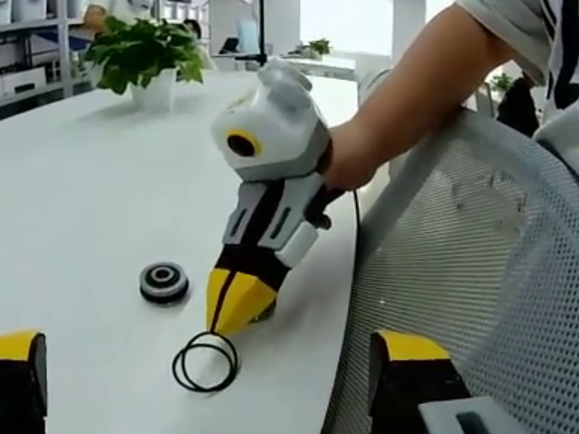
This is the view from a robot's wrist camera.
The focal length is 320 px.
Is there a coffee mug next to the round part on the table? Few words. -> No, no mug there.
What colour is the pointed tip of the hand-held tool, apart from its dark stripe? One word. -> Yellow
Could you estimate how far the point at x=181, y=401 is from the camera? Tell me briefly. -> Somewhere near 18.3 centimetres.
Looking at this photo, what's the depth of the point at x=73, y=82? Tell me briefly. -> The depth is 207.0 centimetres.
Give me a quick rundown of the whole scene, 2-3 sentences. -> A person's arm reaches over a table, holding a hand-held gripper with its tip at some thin looped bands. A small round part with concentric rings lies nearby, and a leafy plant stands further back. There's a mesh chair on the right and shelving in the background.
